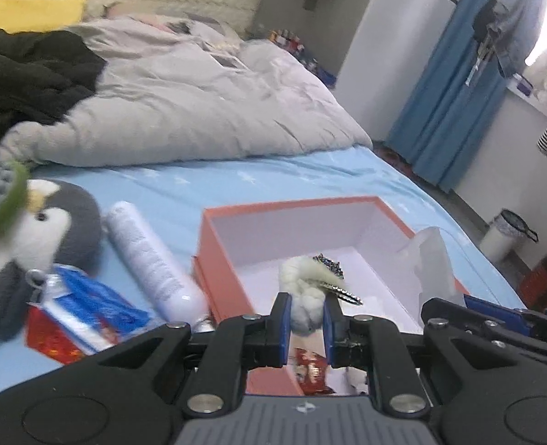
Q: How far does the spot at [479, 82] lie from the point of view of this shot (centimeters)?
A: 175.9 centimetres
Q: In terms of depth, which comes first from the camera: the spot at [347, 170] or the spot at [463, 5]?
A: the spot at [347, 170]
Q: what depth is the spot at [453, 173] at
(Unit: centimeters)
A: 214.4 centimetres
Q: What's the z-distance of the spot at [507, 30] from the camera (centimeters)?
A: 95.7 centimetres
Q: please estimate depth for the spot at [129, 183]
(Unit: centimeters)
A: 58.2 centimetres
